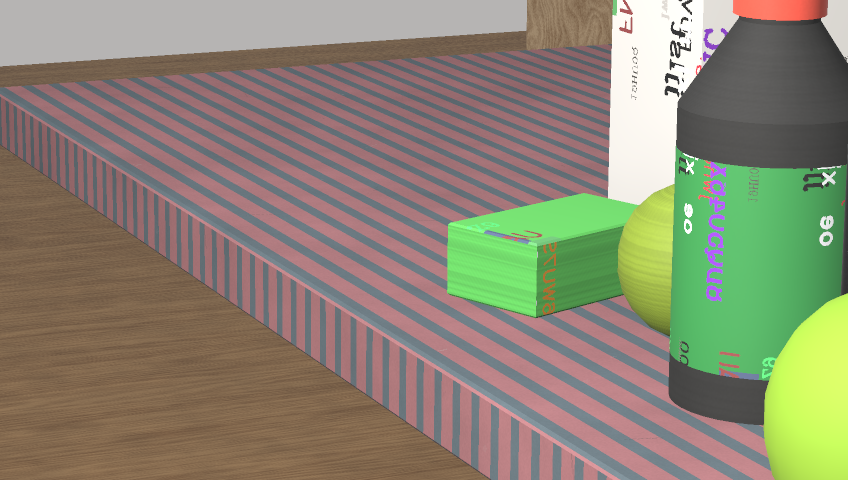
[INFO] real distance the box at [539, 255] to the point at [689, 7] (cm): 12.2
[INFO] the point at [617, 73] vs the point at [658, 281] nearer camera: point at [658, 281]
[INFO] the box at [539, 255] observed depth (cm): 96.0
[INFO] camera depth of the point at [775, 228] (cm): 82.8
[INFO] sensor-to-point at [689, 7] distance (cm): 100.9
